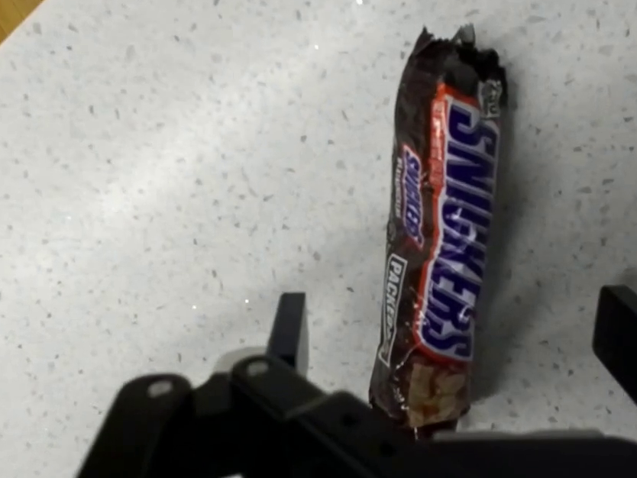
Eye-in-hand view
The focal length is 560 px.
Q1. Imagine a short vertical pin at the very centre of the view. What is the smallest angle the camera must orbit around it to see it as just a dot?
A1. Around 21°.

